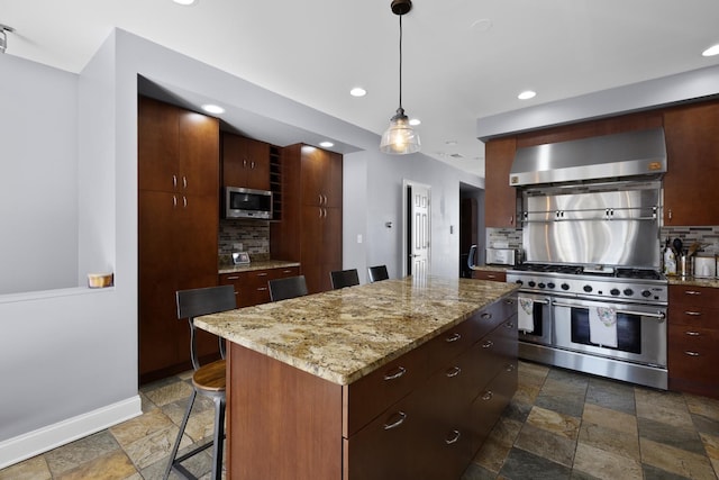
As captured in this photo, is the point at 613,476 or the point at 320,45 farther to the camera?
the point at 320,45

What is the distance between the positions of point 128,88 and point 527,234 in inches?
166

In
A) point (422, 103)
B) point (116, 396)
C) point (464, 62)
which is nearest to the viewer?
point (116, 396)

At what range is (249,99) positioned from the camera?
10.4 ft

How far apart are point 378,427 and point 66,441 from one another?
2264 millimetres

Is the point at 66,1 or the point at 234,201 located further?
the point at 234,201

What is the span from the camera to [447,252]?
6746 mm

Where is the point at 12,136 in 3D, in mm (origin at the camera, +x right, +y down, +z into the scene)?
(-2802, -835, 2664)

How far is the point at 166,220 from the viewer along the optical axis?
9.62 ft

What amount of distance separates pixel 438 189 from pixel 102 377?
5676mm

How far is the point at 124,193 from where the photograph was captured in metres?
2.39

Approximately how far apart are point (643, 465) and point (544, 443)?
49 centimetres

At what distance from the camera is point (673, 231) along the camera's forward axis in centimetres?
329

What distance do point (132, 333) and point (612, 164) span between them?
4.43m

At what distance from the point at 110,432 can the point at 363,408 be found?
219 centimetres

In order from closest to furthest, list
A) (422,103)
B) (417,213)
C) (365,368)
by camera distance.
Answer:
(365,368) → (422,103) → (417,213)

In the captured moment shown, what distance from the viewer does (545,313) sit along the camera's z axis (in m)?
3.34

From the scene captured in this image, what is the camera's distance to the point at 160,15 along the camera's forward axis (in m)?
2.20

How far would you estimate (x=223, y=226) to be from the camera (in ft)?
13.3

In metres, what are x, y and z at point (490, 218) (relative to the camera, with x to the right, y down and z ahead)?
(1.62, -0.26, 4.08)

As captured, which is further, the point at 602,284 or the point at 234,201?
the point at 234,201

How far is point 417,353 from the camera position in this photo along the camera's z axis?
1300 mm

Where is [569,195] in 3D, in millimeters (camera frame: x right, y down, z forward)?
(2403, -515, 3779)
